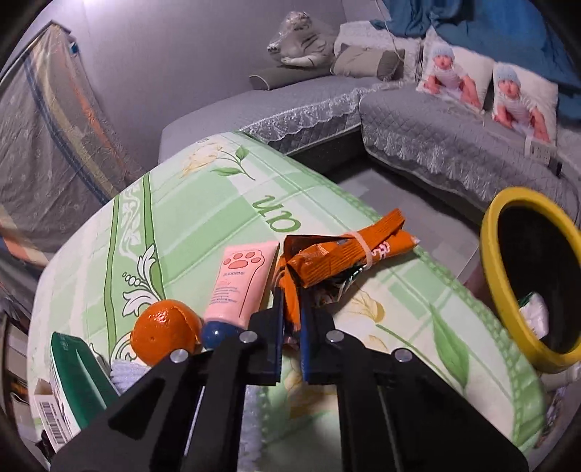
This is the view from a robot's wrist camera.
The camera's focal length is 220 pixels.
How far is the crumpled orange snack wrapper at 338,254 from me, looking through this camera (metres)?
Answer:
0.131 m
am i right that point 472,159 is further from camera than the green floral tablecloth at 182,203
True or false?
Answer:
true
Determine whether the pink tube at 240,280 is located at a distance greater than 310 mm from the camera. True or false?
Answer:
false
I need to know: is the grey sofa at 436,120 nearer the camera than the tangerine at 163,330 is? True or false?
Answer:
false
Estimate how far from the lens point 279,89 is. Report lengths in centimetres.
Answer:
123.2 cm
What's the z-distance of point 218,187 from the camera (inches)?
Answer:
10.7 in
